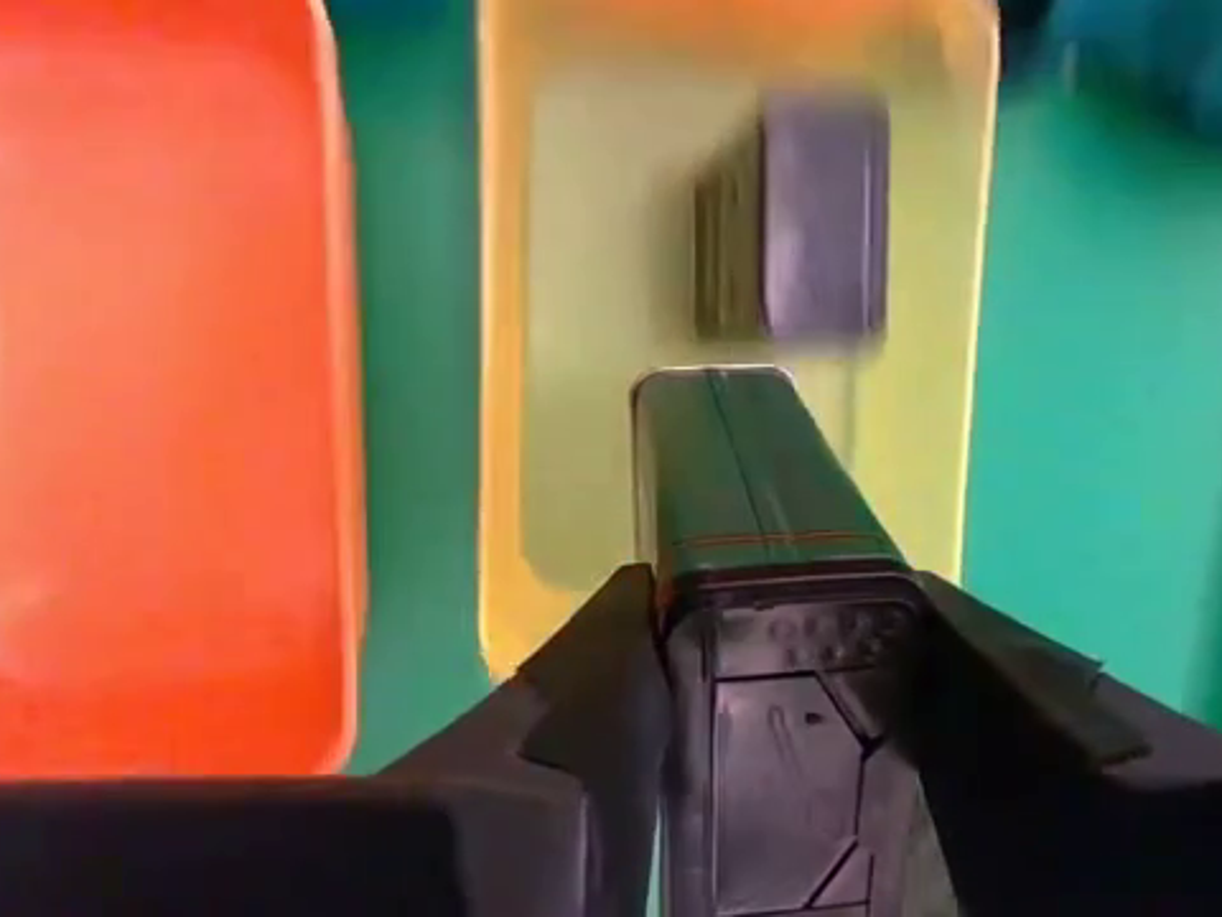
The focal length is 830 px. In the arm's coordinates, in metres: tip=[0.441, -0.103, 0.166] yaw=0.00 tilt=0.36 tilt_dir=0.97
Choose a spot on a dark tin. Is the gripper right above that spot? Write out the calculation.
Dark tin: at (744, 485)
Spot straight below the gripper: (784, 603)
Gap right in the picture ≈ -0.006 m
Gap up in the picture ≈ 0.016 m
Picture right, in the arm's axes = (cos(yaw), sin(yaw)) = (cos(0.00), sin(0.00)) = (1.000, 0.000)
Picture up, in the arm's axes = (-sin(yaw), cos(yaw)) = (0.000, 1.000)
Move = gap right × picture right + gap up × picture up = -0.006 × (1.000, 0.000) + 0.016 × (0.000, 1.000) = (-0.006, 0.016) m
Target = tip + move = (0.441, -0.103) + (-0.006, 0.016) = (0.435, -0.087) m
Distance to move = √((-0.006)² + 0.016²) = 0.017 m
Lined up (within 0.02 m)? 0.017 < 0.02, so yes
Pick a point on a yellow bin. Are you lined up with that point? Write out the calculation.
Yellow bin: at (546, 306)
Spot straight below the gripper: (784, 603)
Gap right in the picture ≈ -0.027 m
Gap up in the picture ≈ 0.057 m
Picture right, in the arm's axes = (cos(yaw), sin(yaw)) = (cos(0.00), sin(0.00)) = (1.000, 0.000)
Picture up, in the arm's axes = (-sin(yaw), cos(yaw)) = (0.000, 1.000)
Move = gap right × picture right + gap up × picture up = -0.027 × (1.000, 0.000) + 0.057 × (0.000, 1.000) = (-0.027, 0.057) m
Target = tip + move = (0.441, -0.103) + (-0.027, 0.057) = (0.414, -0.046) m
Distance to move = √((-0.027)² + 0.057²) = 0.063 m
Lined up (within 0.02 m)? 0.063 ≥ 0.02, so no
